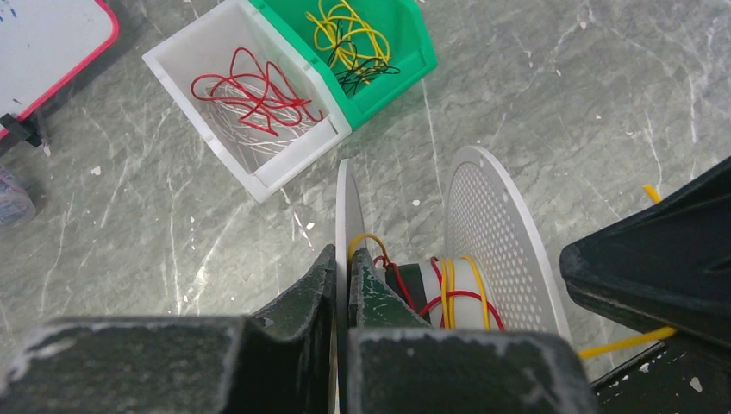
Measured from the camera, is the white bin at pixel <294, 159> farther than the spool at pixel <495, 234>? Yes.
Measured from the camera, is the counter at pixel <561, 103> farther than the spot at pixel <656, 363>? Yes.
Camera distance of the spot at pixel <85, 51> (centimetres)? Depth: 41.8cm.
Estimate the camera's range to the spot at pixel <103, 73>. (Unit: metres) Around 0.460m.
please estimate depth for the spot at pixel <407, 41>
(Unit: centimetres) I'd say 40.3cm.
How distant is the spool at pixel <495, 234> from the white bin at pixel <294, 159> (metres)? Around 0.252m, point to point.
